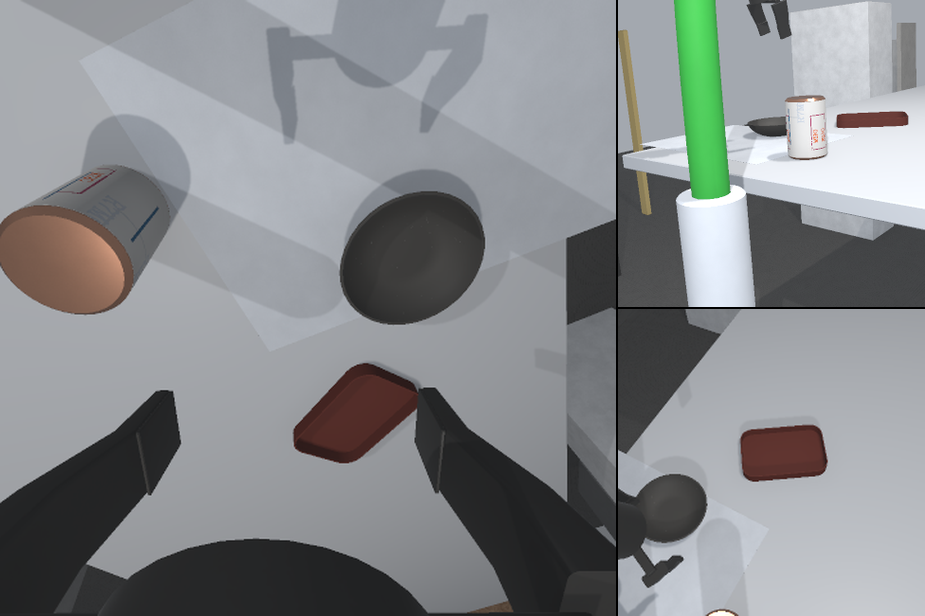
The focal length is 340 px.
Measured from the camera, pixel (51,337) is 36.6 centimetres away.
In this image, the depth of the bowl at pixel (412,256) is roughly 35.0 centimetres.
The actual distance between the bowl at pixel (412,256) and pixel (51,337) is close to 38.8 centimetres.
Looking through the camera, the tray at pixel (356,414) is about 48.8 centimetres away.
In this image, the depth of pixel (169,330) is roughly 37.7 centimetres.
